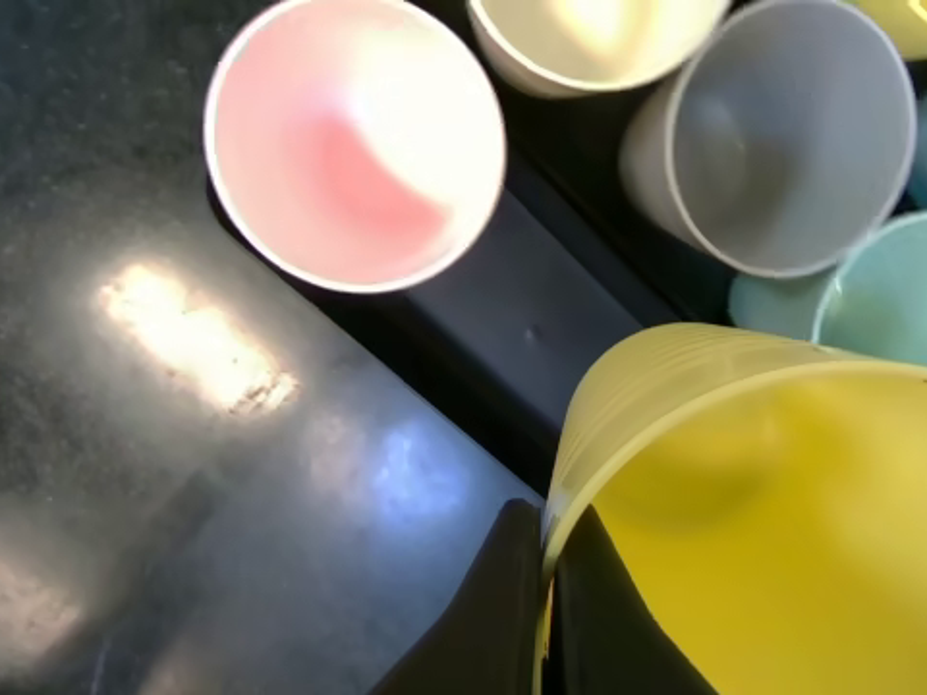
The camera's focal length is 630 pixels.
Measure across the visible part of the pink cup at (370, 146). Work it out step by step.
Actual size: about 7.4 cm
Endpoints: (205, 146), (505, 146)
Size in pixels = 505 - 205 = 300 px
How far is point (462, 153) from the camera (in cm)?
18.0
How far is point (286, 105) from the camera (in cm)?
17.1
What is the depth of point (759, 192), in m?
0.247
